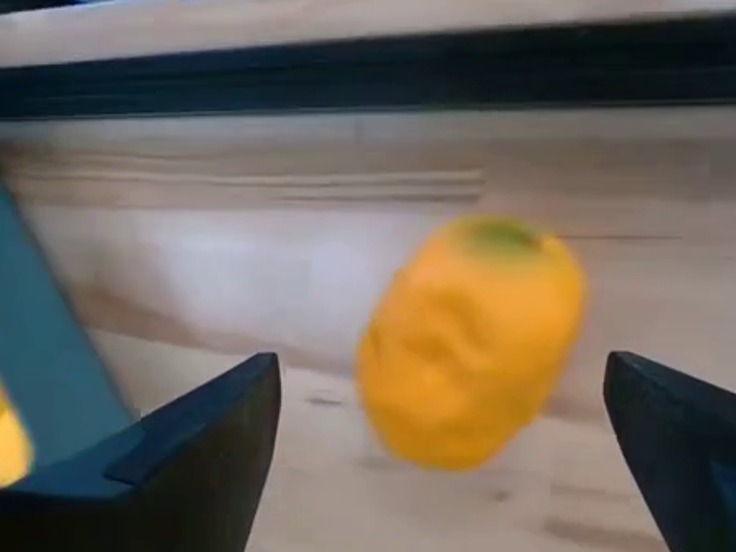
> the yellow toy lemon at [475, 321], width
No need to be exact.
0.05 m
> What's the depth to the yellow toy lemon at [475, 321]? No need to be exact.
0.13 m
